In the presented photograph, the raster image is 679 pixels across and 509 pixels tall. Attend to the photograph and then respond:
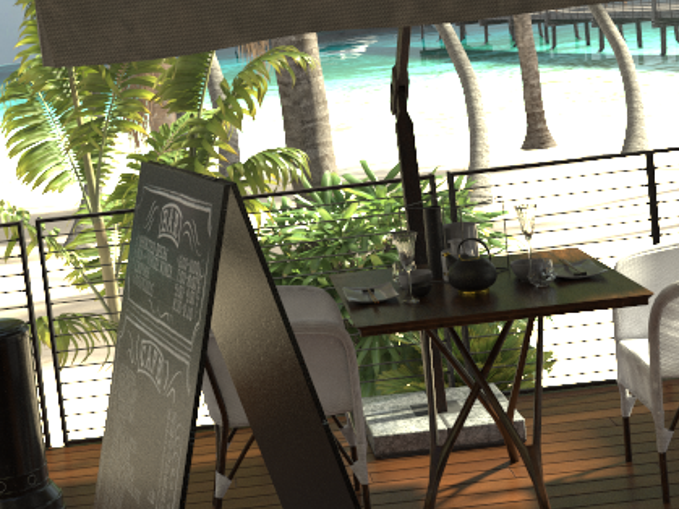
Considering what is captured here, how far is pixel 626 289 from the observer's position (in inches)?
183

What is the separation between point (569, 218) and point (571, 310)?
19722mm

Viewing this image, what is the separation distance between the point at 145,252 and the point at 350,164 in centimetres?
3482

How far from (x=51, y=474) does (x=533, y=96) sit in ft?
95.8

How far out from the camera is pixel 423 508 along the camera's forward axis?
487 cm

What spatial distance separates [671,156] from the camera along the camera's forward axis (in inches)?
1206

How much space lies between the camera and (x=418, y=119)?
165 feet

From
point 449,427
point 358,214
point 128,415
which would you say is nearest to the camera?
point 128,415

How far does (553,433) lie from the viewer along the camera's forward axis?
574cm

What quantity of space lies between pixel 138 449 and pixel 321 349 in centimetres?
135

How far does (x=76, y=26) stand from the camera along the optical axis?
3.62 metres

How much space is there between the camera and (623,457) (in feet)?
17.6

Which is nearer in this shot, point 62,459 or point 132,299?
point 132,299

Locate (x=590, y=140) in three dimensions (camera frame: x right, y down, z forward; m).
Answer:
(6.50, -3.00, 38.08)

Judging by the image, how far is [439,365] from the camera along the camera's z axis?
19.1 feet

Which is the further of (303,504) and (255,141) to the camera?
(255,141)

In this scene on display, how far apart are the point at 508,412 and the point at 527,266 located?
2.02 ft

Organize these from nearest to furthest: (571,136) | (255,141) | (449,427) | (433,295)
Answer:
1. (433,295)
2. (449,427)
3. (571,136)
4. (255,141)

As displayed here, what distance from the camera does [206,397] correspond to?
15.8 ft

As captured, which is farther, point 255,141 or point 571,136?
point 255,141

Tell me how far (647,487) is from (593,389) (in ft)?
4.07

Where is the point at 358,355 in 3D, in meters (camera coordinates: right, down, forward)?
(0.13, 0.72, 10.36)

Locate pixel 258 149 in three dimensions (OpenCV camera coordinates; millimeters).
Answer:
(-2558, -3296, 45152)
